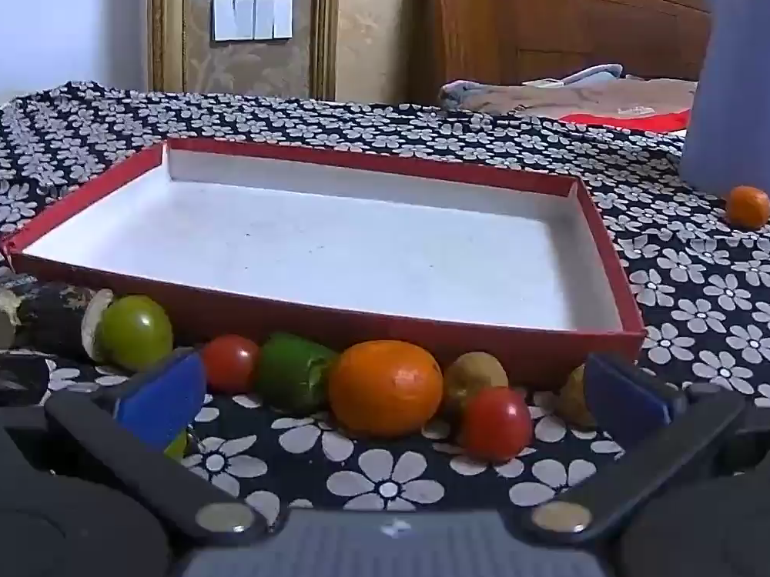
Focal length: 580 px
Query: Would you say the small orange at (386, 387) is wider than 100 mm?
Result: no
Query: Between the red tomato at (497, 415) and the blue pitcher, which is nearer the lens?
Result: red tomato
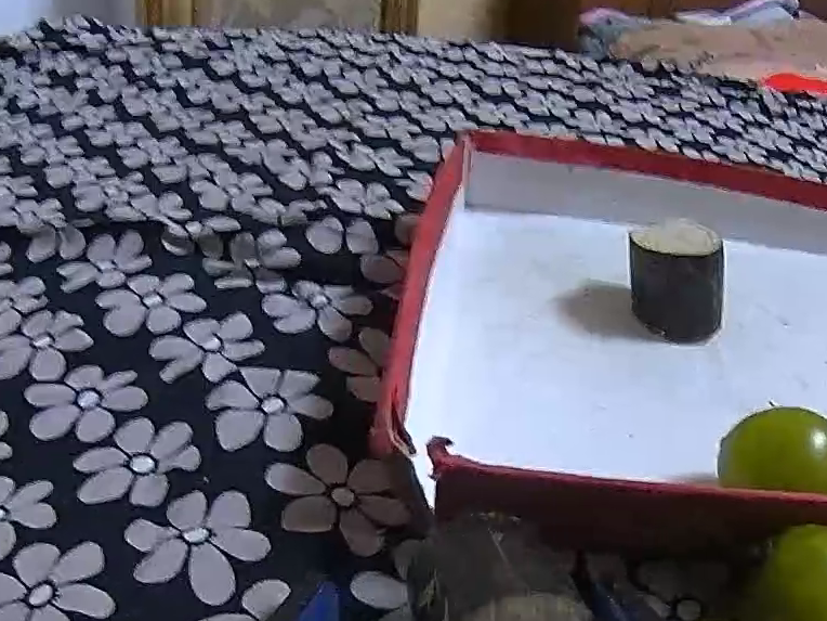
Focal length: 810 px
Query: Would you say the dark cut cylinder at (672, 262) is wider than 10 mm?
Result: yes
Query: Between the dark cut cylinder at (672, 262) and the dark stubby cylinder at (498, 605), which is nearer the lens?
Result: dark stubby cylinder
